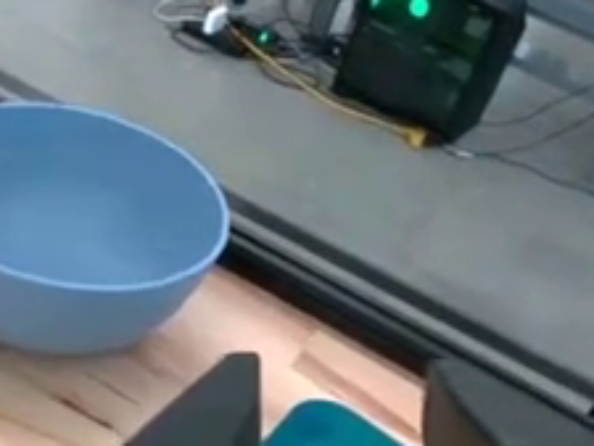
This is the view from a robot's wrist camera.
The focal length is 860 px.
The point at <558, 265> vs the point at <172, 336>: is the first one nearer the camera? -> no
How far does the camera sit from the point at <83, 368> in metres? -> 0.40
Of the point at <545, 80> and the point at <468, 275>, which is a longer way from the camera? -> point at <545, 80>
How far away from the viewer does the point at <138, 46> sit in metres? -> 2.85
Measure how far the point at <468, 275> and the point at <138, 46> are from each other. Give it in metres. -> 1.33
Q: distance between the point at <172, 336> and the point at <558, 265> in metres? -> 2.27
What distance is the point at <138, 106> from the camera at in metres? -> 2.51
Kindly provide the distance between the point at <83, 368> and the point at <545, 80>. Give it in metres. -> 3.35
